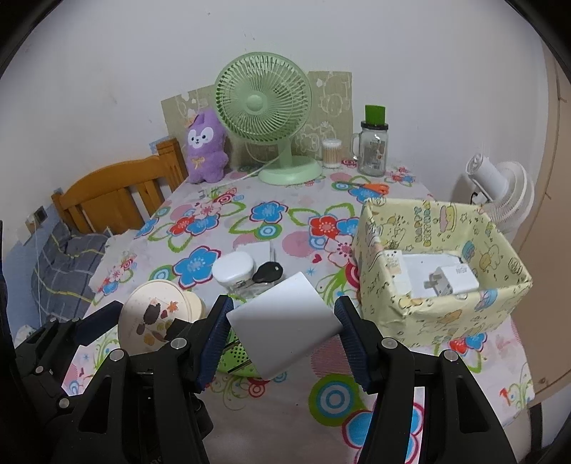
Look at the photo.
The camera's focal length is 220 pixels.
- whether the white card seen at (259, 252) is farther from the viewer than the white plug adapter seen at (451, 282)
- Yes.
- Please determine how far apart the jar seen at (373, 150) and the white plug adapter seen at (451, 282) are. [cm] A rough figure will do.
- Around 39 centimetres.
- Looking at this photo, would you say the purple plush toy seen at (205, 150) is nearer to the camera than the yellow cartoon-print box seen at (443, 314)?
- No.
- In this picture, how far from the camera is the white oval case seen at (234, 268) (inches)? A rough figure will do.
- Around 10 inches.
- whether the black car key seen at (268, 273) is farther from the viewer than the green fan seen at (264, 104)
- No.
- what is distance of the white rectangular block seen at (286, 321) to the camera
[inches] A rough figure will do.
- Around 4 inches.
